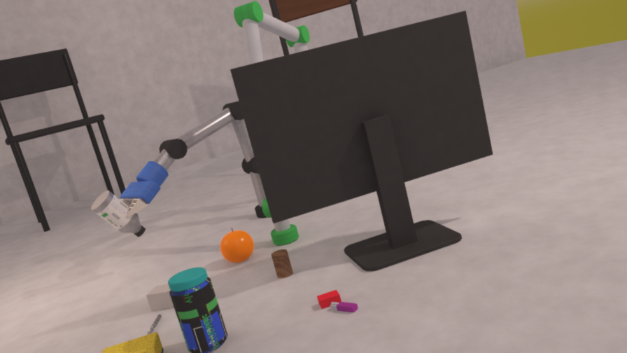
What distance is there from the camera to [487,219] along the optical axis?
45.27 inches

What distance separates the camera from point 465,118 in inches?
44.09

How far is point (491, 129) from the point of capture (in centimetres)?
214.6

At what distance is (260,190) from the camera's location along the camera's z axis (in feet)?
5.431

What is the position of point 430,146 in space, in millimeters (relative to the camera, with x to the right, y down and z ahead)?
(246, -63, 1109)

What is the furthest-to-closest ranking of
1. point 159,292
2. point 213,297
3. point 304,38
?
1. point 304,38
2. point 159,292
3. point 213,297

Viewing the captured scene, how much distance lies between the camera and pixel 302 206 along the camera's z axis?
1059 millimetres

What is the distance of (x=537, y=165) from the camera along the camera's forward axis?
1.462m

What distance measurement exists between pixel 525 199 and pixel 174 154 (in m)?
0.922

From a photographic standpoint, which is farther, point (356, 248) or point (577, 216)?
point (356, 248)

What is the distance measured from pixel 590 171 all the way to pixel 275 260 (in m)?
0.803

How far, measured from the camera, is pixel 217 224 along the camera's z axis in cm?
173.6

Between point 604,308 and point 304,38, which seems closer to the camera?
point 604,308

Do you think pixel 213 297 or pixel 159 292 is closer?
pixel 213 297

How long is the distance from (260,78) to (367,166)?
28.1cm

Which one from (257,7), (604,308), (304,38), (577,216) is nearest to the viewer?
(604,308)

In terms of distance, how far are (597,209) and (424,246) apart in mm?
352

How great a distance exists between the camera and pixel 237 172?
2.741 metres

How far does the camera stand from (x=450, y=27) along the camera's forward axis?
1085 millimetres

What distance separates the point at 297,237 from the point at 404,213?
36.0 centimetres

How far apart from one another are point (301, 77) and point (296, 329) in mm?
472

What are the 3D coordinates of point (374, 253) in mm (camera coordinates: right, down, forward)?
(128, 160, 1096)

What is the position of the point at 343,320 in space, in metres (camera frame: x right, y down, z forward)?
(0.049, 0.236, 0.864)
